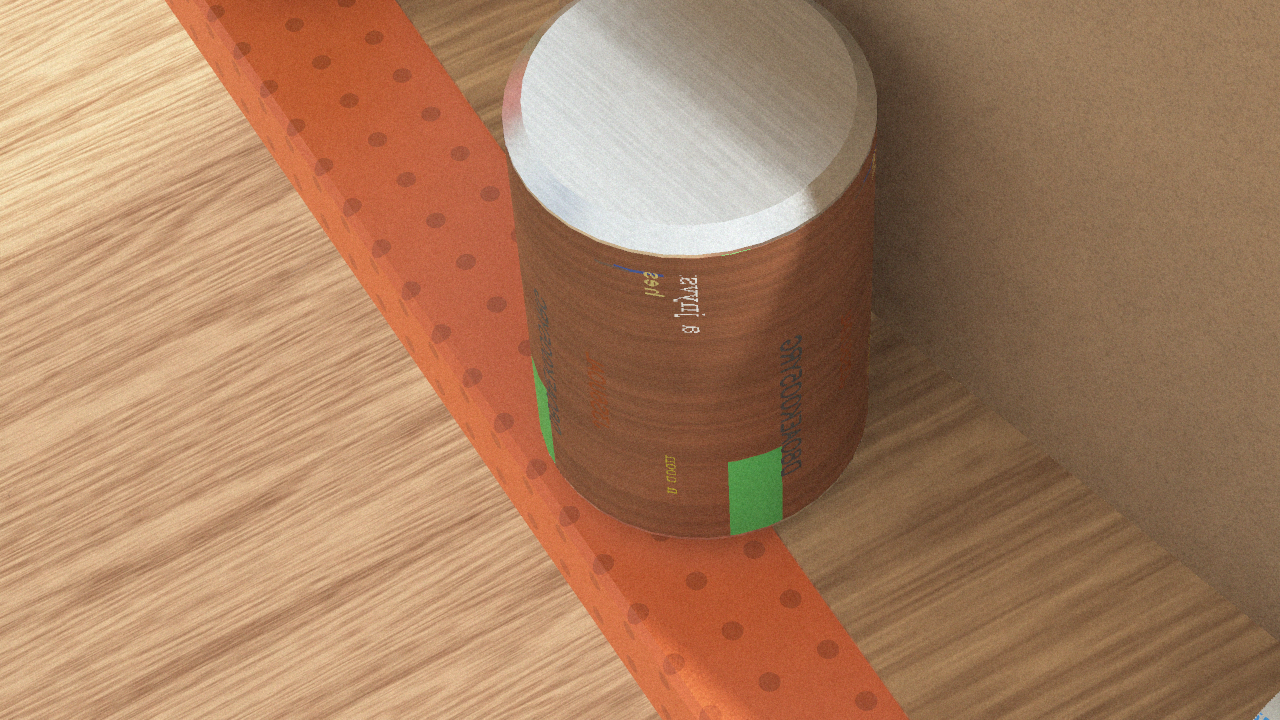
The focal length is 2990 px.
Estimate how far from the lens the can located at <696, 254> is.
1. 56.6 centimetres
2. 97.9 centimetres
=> 1. 56.6 centimetres
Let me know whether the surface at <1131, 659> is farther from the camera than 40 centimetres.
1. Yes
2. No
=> 1. Yes
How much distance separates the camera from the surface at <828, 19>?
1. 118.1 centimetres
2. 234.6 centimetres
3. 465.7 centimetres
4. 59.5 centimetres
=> 4. 59.5 centimetres
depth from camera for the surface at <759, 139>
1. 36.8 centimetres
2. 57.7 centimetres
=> 2. 57.7 centimetres
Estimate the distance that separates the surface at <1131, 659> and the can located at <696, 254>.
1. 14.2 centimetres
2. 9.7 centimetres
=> 1. 14.2 centimetres
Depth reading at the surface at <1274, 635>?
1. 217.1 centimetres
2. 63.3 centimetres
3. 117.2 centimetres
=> 2. 63.3 centimetres
